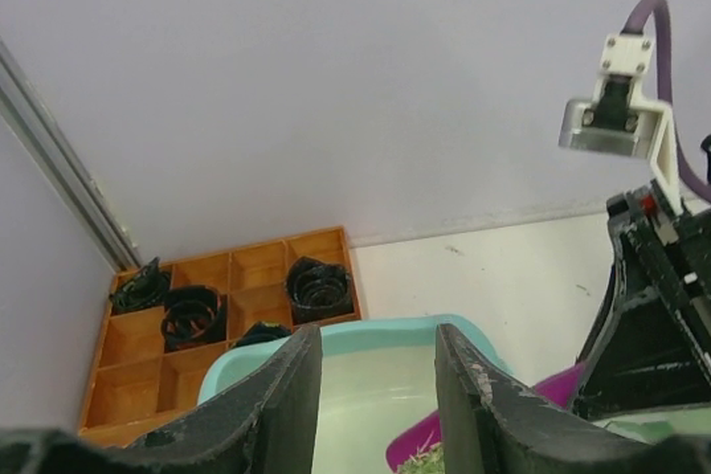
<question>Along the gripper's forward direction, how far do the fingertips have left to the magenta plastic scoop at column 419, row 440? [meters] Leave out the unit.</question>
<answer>0.056</answer>
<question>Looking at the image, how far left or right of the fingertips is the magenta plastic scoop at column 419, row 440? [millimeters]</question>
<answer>27 to the right</answer>
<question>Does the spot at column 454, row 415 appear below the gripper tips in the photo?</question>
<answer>yes</answer>
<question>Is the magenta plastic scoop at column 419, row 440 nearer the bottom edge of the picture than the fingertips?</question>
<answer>yes</answer>
